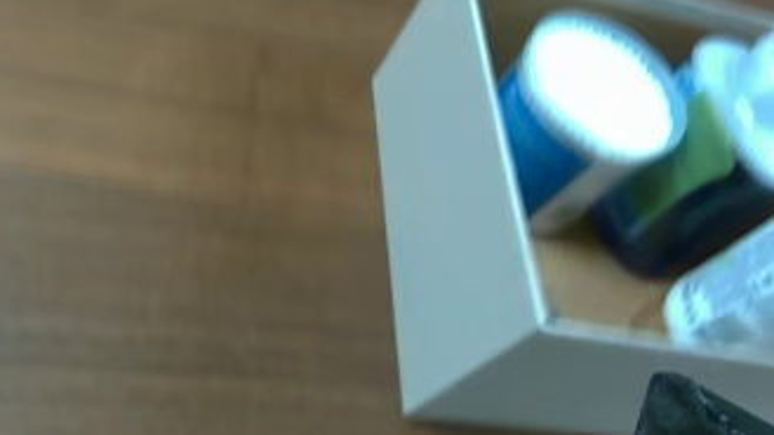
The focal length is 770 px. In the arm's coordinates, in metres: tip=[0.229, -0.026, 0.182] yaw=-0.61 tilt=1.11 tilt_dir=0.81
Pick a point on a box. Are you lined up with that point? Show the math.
Box: at (532, 330)
Spot straight below the gripper: below the image
Gap right in the image ≈ 0.115 m
Gap up in the image ≈ 0.064 m
Image right, in the arm's axes = (cos(yaw), sin(yaw)) = (cos(-0.61), sin(-0.61)) = (0.820, -0.573)
Image up, in the arm's axes = (-sin(yaw), cos(yaw)) = (0.573, 0.820)
Move = gap right * image right + gap up * image up = 0.115 * (0.820, -0.573) + 0.064 * (0.573, 0.820) = (0.131, -0.013) m
New position = tip + move = (0.229, -0.026) + (0.131, -0.013) = (0.360, -0.039) m
Distance to move = sqrt(0.131^2 + (-0.013)^2) = 0.132 m
Lined up (within 0.02 m)? 0.132 >= 0.02, so no
